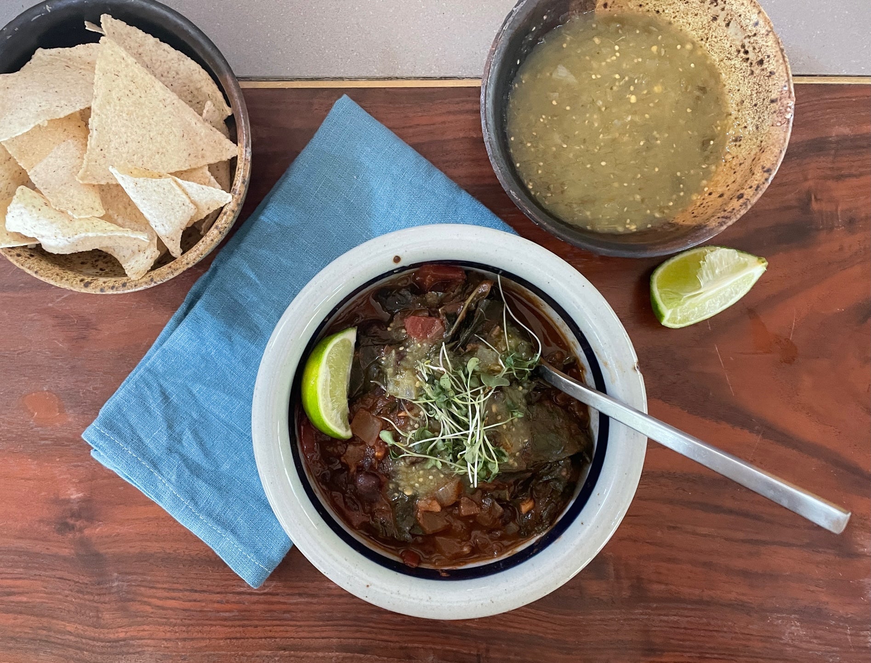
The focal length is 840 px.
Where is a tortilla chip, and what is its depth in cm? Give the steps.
Pixel: (143, 124)
Edge pixels: (94, 92), (213, 162)
Span in the image = sqrt((213 - 94)**2 + (162 - 92)**2) = 138 px
True span ~ 7.1 cm
Distance = focal length * true span / span in the image = 840 * 7.1 / 138 = 43.2 cm
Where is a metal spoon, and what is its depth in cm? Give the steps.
Pixel: (705, 453)
Edge pixels: (536, 370), (844, 524)
Span in the image = sqrt((844 - 536)**2 + (524 - 370)**2) = 344 px
True span ~ 13.7 cm
Distance = focal length * true span / span in the image = 840 * 13.7 / 344 = 33.5 cm
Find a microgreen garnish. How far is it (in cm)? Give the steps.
Pixel: (461, 409)
Edge pixels: (424, 465), (520, 322)
Span in the image = sqrt((520 - 424)**2 + (465 - 322)**2) = 172 px
True span ~ 8.3 cm
Distance = focal length * true span / span in the image = 840 * 8.3 / 172 = 40.5 cm
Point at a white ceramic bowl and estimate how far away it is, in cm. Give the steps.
Pixel: (523, 560)
Edge pixels: (401, 612), (509, 235)
Span in the image = sqrt((509 - 401)**2 + (612 - 235)**2) = 392 px
True span ~ 18.6 cm
Distance = focal length * true span / span in the image = 840 * 18.6 / 392 = 39.9 cm
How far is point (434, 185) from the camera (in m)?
0.467
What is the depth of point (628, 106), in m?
0.465
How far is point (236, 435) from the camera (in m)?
0.466
